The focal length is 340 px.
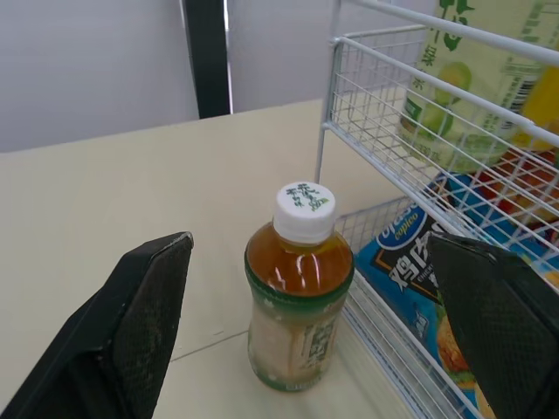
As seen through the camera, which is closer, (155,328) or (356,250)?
(155,328)

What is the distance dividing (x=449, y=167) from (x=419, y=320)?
11.4 cm

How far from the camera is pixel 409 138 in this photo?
0.199 metres

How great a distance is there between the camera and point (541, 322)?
2.36 inches

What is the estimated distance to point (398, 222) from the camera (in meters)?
0.269

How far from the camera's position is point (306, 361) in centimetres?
21.4

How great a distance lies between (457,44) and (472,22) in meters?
0.011

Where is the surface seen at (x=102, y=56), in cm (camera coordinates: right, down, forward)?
(-29.8, -25.7, 56.9)

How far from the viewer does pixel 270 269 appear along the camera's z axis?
0.178 m

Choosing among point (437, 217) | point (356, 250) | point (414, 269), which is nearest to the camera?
point (437, 217)

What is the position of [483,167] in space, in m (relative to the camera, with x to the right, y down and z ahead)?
(0.107, -0.023, 0.180)

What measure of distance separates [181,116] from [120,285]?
678mm

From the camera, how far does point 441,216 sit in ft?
0.538

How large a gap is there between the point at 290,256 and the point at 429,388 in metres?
0.159

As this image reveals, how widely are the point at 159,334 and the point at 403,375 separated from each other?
0.760 ft

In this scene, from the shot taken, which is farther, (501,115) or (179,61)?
(179,61)

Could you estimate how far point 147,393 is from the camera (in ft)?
0.222

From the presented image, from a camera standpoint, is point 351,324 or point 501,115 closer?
point 501,115

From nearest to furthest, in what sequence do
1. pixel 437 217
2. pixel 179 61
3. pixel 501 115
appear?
pixel 501 115, pixel 437 217, pixel 179 61

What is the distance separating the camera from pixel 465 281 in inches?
3.20

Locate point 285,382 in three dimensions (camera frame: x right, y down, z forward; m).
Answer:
(0.003, 0.117, 0.231)

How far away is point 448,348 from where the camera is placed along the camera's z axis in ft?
0.715

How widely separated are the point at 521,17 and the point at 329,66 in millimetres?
94
